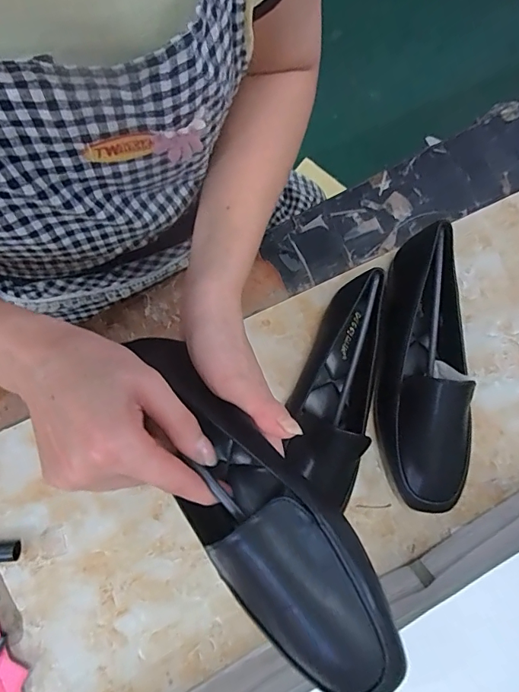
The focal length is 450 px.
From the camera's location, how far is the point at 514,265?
46.4 centimetres

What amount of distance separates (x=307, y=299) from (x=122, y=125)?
25.1cm

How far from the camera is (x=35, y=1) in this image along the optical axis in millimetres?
189

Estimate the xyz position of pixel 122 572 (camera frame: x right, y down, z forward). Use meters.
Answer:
(-0.120, 0.197, 0.393)

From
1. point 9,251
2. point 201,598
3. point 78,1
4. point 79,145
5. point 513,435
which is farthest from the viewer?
point 513,435

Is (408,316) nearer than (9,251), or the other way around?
(9,251)

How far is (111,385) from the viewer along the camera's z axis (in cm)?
24.0

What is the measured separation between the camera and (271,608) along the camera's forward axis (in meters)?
0.255

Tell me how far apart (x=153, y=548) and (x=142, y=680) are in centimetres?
10.4

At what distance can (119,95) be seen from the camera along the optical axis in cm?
21.5

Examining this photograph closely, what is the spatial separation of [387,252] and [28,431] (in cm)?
38.7

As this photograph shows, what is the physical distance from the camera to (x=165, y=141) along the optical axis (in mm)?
260

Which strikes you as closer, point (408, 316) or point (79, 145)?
point (79, 145)

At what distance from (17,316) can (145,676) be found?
319 mm

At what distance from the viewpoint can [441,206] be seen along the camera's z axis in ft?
1.583

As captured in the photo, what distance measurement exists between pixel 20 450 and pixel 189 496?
23.1 centimetres

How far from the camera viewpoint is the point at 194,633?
38.7cm

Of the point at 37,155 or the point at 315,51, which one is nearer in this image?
the point at 37,155

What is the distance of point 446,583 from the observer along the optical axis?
0.361 m

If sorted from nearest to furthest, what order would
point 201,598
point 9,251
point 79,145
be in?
1. point 79,145
2. point 9,251
3. point 201,598

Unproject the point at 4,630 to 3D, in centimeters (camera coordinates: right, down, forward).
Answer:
(-21.2, 23.6, 37.6)

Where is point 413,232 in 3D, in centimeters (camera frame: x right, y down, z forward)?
(16.5, -12.1, 48.2)

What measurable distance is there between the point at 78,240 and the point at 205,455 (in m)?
0.174
